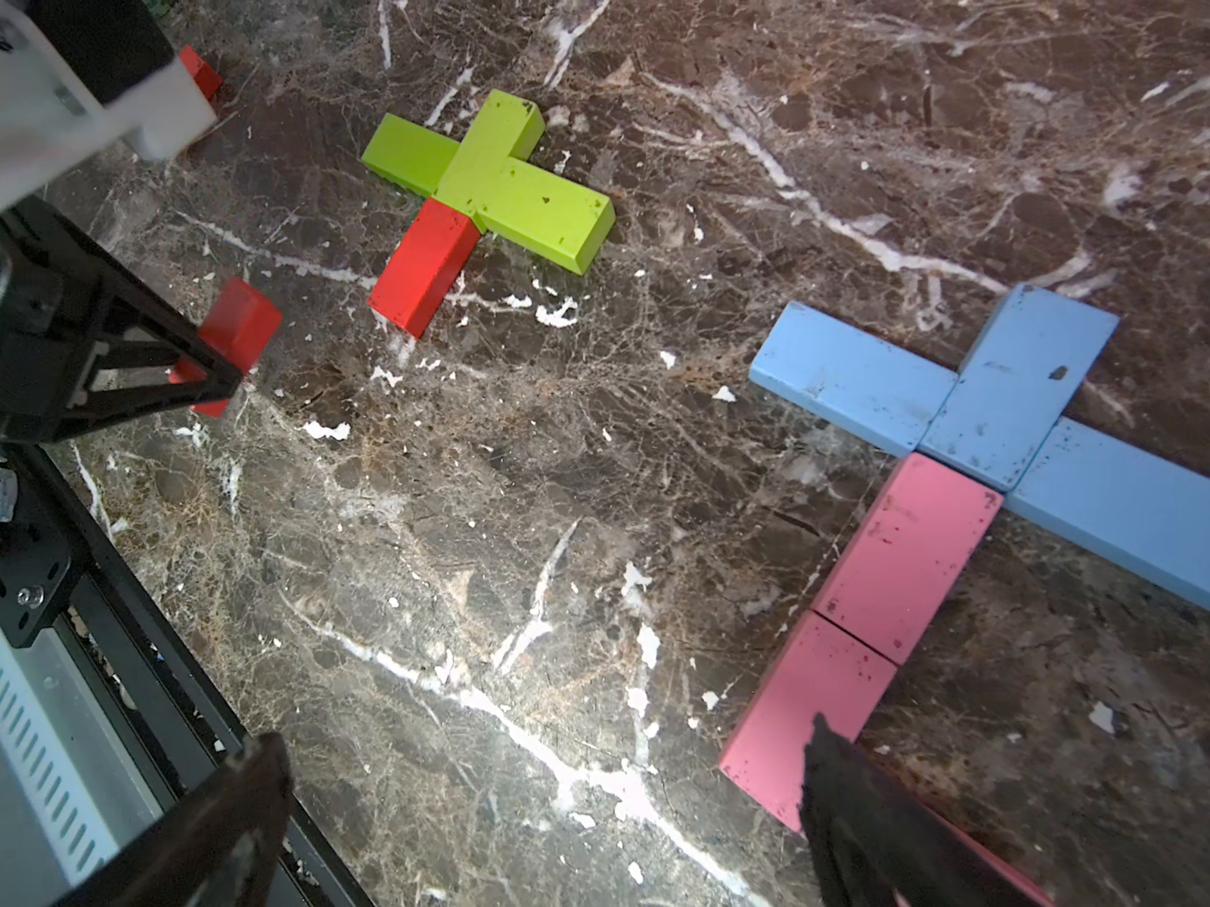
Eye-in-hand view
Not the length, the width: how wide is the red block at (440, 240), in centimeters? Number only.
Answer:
3.3
